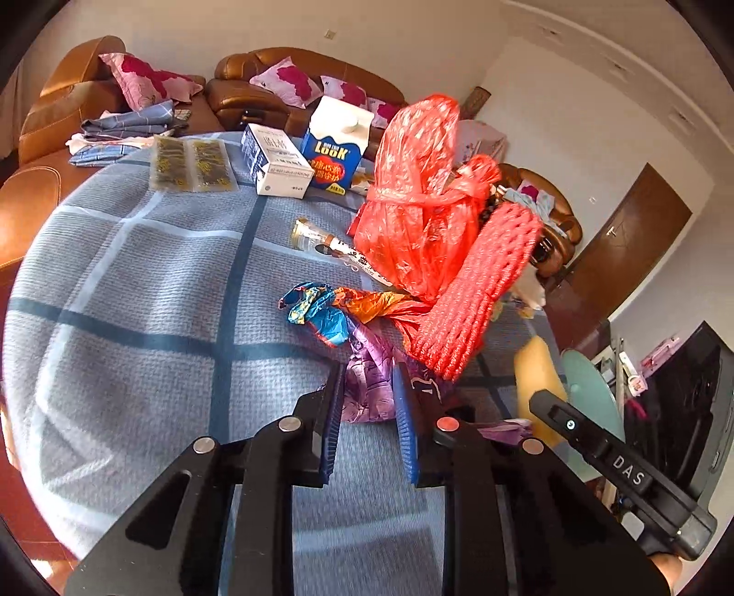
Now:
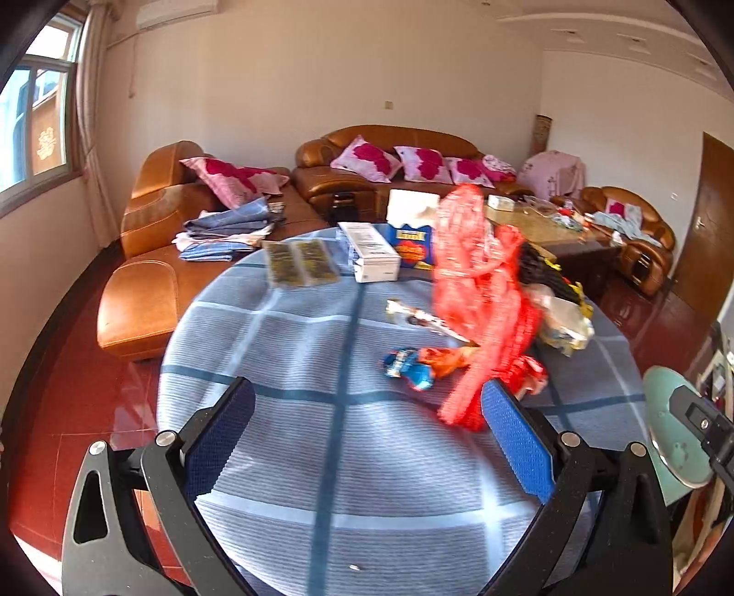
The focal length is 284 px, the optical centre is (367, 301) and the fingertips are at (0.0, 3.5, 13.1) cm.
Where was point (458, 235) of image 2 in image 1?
[416, 152]
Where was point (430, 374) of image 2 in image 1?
[346, 323]
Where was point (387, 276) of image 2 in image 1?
[294, 191]
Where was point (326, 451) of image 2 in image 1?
[205, 434]
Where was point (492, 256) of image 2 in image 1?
[456, 186]
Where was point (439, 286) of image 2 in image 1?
[373, 210]
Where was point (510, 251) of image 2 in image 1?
[481, 185]
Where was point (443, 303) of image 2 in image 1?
[372, 233]
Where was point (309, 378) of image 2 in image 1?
[182, 318]
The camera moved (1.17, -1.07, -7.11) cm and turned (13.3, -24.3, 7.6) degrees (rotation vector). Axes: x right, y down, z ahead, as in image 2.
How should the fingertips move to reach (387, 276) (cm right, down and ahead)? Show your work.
Same point in image 1: (294, 191)
Lens distortion: too large to triangulate
Depth ≈ 38.0 cm
Right of the camera = (x - centre x) · depth / focal length = (387 - 367) · 38.0 / 284 = 2.7 cm
Down from the camera = (y - centre y) · depth / focal length = (276 - 301) · 38.0 / 284 = -3.3 cm
From the fingertips = (right, down, depth) - fingertips = (2.7, -3.3, 38.0) - (0.0, 3.5, 13.1) = (2.7, -6.8, 24.9) cm
Would closing now pinch that exact spot? no
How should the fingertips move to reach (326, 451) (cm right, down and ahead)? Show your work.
Same point in image 1: (205, 434)
Lens distortion: large, but it mostly cancels out here
With the camera's turn undone = (205, 434) rotated by (-13.3, 24.3, -7.6) degrees = (351, 515)
Parallax in y = 515 - 451 = 64 px
Pixels from centre = 515 - 301 = 214 px
Depth = (focal length · move down - pixels from centre · move ahead) / parallax = (284 · (-1.07) - 214 · (-7.11)) / 64 = (-303.88 - (-1521.54)) / 64 = 1217.66 / 64 = 19.0 cm
Right of the camera ≈ -3.1 cm
Down from the camera ≈ 11.2 cm
From the fingertips = (right, down, depth) - fingertips = (-3.1, 11.2, 19.0) - (0.0, 3.5, 13.1) = (-3.1, 7.7, 5.9) cm
Would closing now pinch that exact spot? no
